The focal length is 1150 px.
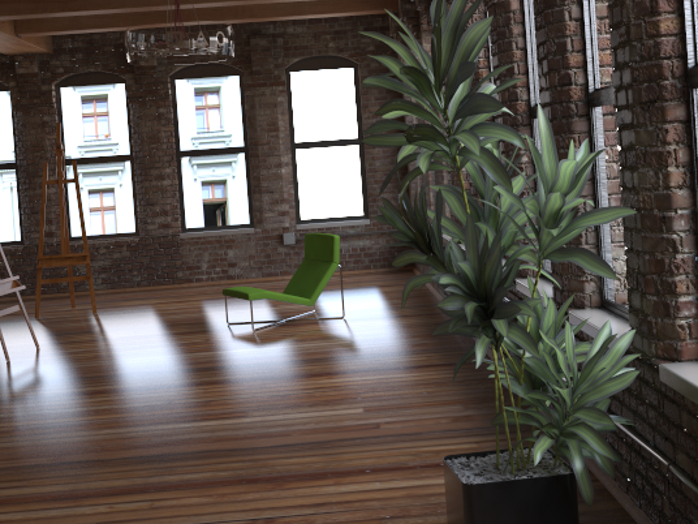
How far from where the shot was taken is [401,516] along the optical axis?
4879mm

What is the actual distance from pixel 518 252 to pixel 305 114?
422 inches

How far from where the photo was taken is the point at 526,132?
22.9ft

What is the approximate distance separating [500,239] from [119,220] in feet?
37.6

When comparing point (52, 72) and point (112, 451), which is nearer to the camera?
point (112, 451)

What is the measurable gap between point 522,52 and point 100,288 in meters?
9.13

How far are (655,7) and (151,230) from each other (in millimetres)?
11405

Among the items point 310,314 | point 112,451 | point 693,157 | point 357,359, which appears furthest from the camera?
point 310,314

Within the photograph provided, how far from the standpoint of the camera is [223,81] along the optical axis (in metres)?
14.9

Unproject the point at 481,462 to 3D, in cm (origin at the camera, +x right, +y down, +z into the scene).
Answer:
(52, 77, 455)

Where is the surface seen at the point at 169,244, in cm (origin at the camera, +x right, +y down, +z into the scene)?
(-229, -23, 1485)

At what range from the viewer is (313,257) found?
11.2 m

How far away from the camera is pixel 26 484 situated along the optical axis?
5860 mm

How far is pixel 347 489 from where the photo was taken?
17.5 ft

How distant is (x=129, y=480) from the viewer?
5.78 m

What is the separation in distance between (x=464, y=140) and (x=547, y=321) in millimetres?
945

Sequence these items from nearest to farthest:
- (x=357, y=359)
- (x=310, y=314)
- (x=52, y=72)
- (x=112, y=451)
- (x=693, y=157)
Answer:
(x=693, y=157), (x=112, y=451), (x=357, y=359), (x=310, y=314), (x=52, y=72)

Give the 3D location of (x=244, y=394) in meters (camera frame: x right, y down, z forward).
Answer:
(-0.69, 0.86, 7.69)

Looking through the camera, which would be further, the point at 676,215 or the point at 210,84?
the point at 210,84

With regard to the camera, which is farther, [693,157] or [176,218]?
[176,218]

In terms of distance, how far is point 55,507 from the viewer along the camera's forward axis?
213 inches

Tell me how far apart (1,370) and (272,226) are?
5937mm

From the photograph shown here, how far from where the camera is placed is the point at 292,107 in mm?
14917
